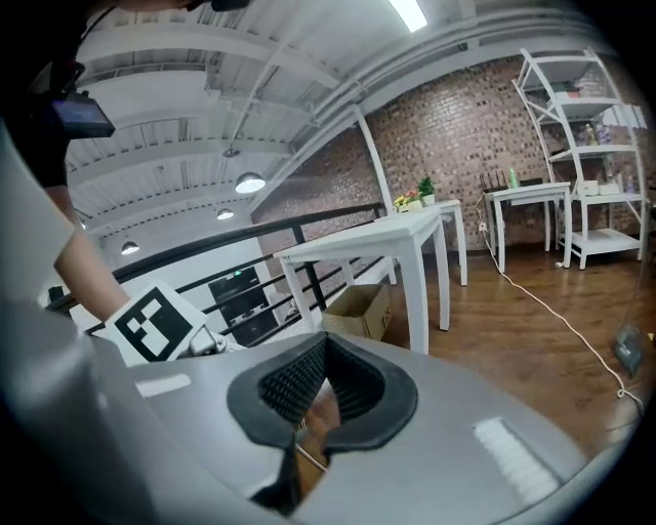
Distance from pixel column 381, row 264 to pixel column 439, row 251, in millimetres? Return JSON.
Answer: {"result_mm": 1321}
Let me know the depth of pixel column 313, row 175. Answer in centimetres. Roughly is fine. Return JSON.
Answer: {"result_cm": 291}
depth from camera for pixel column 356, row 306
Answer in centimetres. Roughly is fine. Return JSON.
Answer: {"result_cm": 128}
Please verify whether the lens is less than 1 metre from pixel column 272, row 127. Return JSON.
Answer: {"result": false}
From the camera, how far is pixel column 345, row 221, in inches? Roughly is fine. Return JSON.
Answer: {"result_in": 109}
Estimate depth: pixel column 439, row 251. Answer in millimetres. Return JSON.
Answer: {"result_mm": 712}
